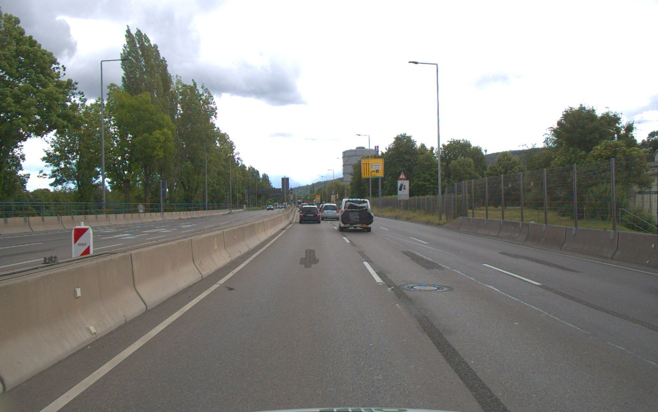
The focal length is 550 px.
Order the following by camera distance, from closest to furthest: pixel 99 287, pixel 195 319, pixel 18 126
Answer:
1. pixel 99 287
2. pixel 195 319
3. pixel 18 126

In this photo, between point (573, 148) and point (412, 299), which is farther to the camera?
point (573, 148)

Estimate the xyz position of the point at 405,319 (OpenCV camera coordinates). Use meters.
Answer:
(0.98, 1.53, 7.60)

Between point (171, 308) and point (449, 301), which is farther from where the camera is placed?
point (449, 301)

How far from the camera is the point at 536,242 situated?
22220mm

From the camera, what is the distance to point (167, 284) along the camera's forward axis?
29.9 ft

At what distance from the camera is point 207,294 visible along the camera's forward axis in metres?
9.57

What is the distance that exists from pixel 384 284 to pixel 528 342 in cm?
492

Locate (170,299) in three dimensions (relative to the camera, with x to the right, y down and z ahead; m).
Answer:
(-2.64, 1.49, 8.94)

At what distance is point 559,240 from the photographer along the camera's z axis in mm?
20418

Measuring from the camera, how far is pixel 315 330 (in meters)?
6.92

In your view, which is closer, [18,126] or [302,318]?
[302,318]

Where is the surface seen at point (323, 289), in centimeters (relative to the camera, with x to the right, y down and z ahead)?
(-21, 152, 1024)

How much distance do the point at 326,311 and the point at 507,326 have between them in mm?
2560

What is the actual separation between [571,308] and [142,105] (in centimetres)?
5413

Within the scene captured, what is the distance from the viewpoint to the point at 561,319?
307 inches

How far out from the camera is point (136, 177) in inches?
2253

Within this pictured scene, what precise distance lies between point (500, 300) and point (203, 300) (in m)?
4.92

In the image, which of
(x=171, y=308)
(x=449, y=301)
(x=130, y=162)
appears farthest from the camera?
(x=130, y=162)

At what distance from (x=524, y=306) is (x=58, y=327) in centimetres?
651

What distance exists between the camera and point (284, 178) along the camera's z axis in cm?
5432

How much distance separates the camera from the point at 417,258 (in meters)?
16.5

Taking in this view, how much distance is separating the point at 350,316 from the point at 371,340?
126cm
